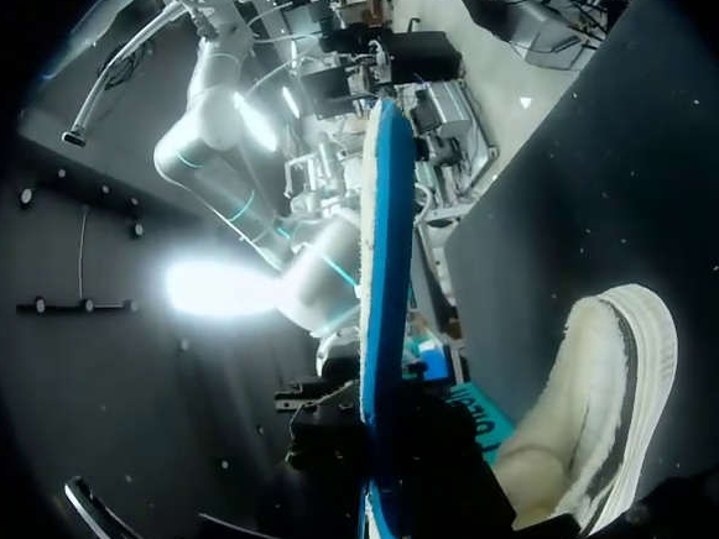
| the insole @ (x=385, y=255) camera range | 6.2 cm. |
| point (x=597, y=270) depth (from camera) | 13.8 cm. |
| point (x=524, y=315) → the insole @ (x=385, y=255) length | 32.7 cm. |
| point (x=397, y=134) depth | 5.6 cm. |
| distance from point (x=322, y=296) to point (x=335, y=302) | 2.1 cm. |
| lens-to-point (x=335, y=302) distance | 36.9 cm. |
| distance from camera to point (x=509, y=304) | 35.0 cm. |
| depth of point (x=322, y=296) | 36.5 cm. |
